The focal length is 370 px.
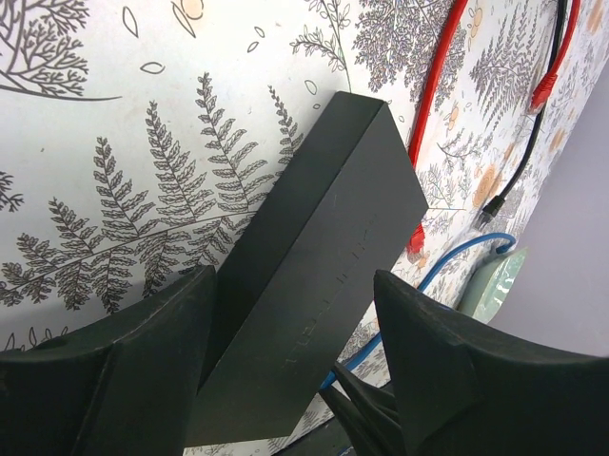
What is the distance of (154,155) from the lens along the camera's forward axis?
0.116 m

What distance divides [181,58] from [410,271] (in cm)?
26.7

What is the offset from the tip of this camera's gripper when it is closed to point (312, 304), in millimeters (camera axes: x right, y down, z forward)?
(8, 15, 21)

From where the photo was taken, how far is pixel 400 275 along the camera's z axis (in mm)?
310

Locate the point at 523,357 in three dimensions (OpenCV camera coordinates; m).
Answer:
(0.038, 0.021, 0.062)

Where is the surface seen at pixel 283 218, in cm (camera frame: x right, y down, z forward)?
(-0.6, -0.5, 15.1)

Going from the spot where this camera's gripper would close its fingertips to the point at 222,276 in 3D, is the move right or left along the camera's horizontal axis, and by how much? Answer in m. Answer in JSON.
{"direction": "left", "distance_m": 0.029}

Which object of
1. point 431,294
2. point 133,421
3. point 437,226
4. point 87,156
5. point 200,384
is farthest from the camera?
point 431,294

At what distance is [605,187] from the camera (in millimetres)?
643

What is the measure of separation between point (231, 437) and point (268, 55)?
0.535 ft

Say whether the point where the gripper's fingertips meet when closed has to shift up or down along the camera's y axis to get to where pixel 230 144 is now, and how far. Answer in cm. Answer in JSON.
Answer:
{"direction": "up", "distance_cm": 4.9}

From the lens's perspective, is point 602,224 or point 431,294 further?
point 602,224

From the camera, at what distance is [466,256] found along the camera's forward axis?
448 millimetres

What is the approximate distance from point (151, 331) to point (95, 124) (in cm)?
5.8

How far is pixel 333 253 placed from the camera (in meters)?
0.166

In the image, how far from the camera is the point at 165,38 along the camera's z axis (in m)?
0.104

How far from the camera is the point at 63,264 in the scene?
0.355ft

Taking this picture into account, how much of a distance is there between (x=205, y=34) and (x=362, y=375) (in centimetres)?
31.2

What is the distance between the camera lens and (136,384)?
0.077m

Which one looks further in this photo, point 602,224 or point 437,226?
point 602,224

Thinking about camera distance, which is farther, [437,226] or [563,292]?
[563,292]

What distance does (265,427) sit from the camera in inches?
7.44

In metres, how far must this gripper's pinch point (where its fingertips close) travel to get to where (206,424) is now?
0.070

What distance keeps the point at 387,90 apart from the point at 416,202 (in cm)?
6.2

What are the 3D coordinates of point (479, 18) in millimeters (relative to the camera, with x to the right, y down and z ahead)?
(115, -135, 233)

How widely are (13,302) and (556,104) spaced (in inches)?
23.13

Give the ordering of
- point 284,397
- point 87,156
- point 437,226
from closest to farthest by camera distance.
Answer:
1. point 87,156
2. point 284,397
3. point 437,226
